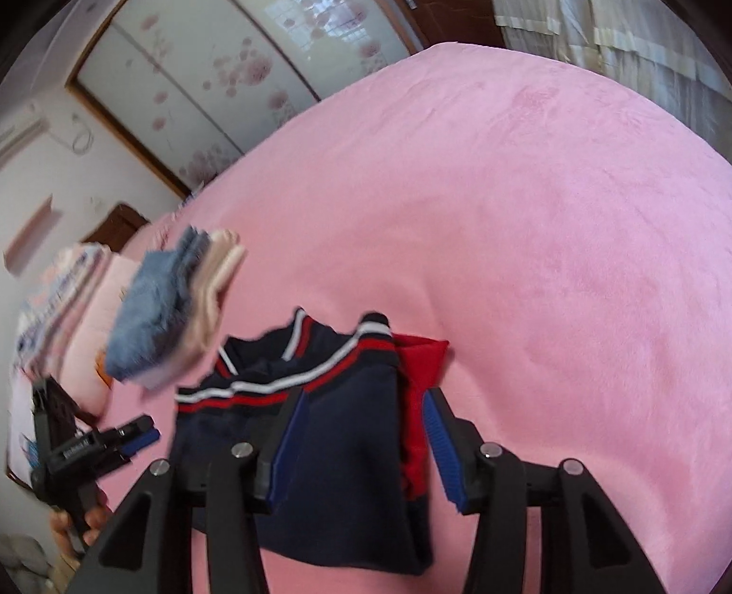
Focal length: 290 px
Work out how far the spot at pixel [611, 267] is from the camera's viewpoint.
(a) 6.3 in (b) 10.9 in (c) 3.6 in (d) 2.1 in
a
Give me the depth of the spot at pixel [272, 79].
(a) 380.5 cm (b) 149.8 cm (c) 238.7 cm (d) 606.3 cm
b
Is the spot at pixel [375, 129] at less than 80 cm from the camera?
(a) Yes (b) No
a
